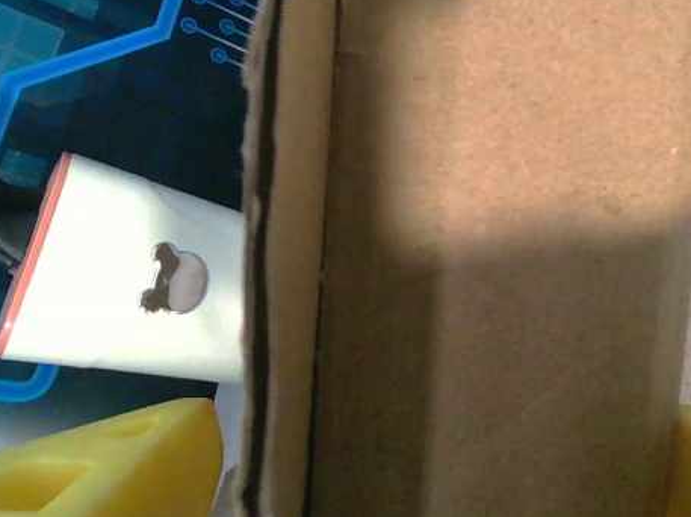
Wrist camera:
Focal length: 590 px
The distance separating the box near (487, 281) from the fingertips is 31mm.
